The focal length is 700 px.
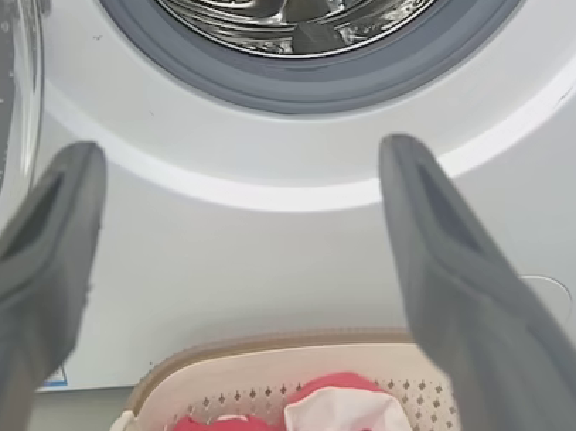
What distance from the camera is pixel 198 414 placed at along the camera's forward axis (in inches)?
22.99

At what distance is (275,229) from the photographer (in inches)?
22.92

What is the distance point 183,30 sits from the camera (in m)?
0.507

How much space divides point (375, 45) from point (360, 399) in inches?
11.11

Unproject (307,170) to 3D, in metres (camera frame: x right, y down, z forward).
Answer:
(0.015, -0.037, 0.567)

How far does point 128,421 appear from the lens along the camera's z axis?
50.8cm

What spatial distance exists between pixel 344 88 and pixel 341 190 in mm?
90

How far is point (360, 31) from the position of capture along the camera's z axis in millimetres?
539

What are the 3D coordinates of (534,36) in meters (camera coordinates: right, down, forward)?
(0.186, -0.136, 0.516)

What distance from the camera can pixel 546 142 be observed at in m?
0.554

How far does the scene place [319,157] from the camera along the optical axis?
1.843 feet

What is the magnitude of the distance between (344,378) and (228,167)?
0.197 meters

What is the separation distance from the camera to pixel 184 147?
1.787 feet

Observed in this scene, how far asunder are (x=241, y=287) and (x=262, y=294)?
21 mm

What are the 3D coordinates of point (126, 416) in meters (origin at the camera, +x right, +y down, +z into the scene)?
(-0.115, 0.140, 0.513)

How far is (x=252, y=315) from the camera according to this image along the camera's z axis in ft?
2.105

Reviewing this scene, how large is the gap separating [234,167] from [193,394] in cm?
18.1
